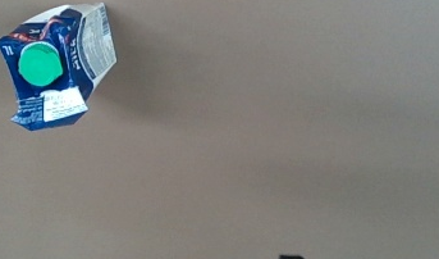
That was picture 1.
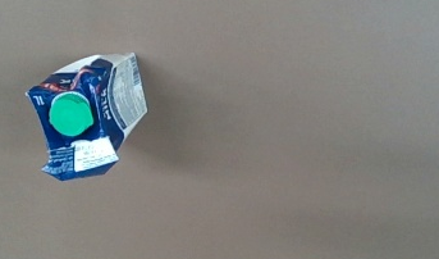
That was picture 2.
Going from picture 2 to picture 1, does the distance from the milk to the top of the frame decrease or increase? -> decrease
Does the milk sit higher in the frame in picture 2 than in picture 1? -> no
